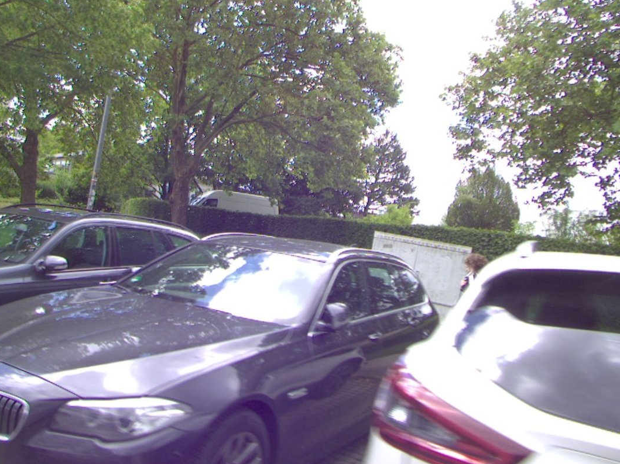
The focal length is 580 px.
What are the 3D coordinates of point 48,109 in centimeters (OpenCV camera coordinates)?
(-449, -203, 971)

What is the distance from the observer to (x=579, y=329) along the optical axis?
66.8 inches

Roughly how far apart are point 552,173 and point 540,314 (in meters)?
12.9

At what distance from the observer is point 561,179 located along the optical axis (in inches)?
612

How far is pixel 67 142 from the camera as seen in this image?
32.9 meters

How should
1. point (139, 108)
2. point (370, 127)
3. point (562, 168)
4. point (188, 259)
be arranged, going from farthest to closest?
point (139, 108) → point (370, 127) → point (562, 168) → point (188, 259)

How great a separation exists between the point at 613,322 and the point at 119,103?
26.7 meters

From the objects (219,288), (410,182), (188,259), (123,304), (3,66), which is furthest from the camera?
(410,182)

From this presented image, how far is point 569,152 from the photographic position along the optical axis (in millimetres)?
16070

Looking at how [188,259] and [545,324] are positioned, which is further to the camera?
[188,259]

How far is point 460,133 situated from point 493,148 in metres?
1.98

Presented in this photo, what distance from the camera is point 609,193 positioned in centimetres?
1522

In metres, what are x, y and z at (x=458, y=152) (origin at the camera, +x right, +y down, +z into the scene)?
(4.37, -2.27, 17.52)

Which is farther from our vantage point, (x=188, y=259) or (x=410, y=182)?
(x=410, y=182)

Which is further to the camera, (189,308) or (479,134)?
(479,134)

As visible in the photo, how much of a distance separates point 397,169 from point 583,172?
35.8 meters

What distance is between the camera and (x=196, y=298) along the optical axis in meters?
4.91

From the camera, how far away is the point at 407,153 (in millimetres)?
51567

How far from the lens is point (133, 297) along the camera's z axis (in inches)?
152

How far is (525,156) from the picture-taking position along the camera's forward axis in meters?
14.7

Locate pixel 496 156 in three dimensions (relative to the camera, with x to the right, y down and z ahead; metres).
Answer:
(4.76, -1.85, 15.15)

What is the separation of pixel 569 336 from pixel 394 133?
51.3 metres

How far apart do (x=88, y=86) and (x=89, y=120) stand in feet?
74.3
